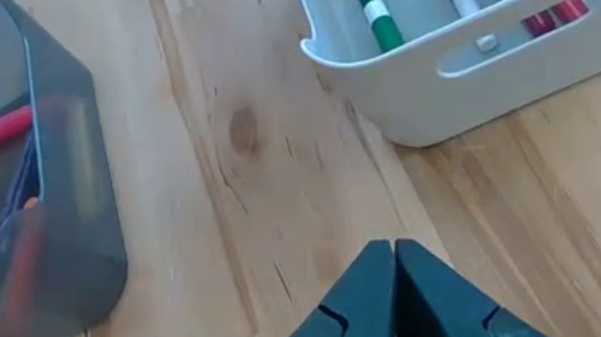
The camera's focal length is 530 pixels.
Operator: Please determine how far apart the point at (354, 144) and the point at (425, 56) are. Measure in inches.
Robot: Approx. 3.5 in
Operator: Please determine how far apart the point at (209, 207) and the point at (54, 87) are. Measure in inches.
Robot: Approx. 4.3 in
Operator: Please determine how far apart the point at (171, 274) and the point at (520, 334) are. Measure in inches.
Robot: Approx. 8.8 in
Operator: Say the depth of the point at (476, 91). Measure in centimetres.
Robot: Approx. 19.8 cm
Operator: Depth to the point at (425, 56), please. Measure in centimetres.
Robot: Approx. 16.8 cm
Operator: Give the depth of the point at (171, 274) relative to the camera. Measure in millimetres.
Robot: Approx. 266 mm
